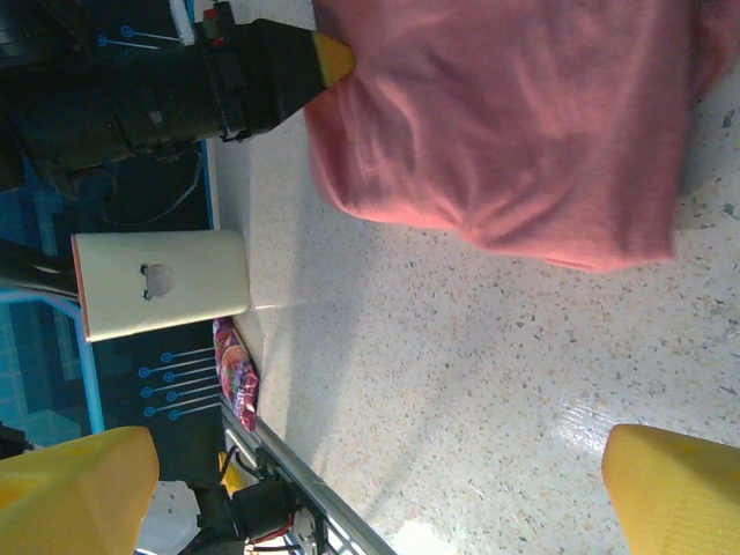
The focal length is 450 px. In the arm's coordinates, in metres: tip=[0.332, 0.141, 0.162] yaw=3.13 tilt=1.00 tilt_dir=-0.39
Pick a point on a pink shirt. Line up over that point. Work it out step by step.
Pink shirt: pixel (522, 126)
Going straight down, the gripper lands at: (696, 333)
Error right in the image ≈ -0.069 m
Error up in the image ≈ 0.088 m
Image right, in the arm's axes = (cos(yaw), sin(yaw)) = (cos(3.13), sin(3.13)) = (-1.000, 0.012)
Image up, in the arm's axes = (-sin(yaw), cos(yaw)) = (-0.012, -1.000)
Move = error right × image right + error up × image up = -0.069 × (-1.000, 0.012) + 0.088 × (-0.012, -1.000) = (0.068, -0.089) m
Target = tip + move = (0.332, 0.141) + (0.068, -0.089) = (0.400, 0.052) m
Distance to move = √(0.068² + (-0.089)²) = 0.112 m
Lined up before moving (within 0.02 m)? 0.112 ≥ 0.02, so no
